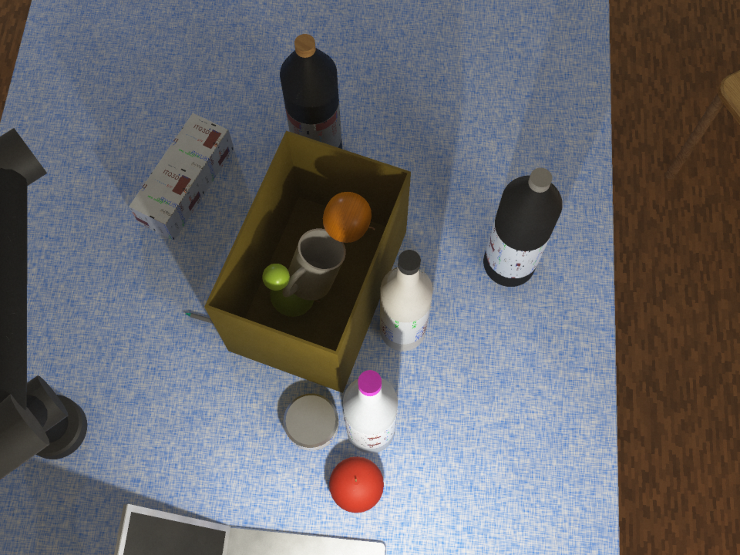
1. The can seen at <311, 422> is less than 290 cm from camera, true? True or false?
true
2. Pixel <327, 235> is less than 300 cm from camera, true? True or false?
true
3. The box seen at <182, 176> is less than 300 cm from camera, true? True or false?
true
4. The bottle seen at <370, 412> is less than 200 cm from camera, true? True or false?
true
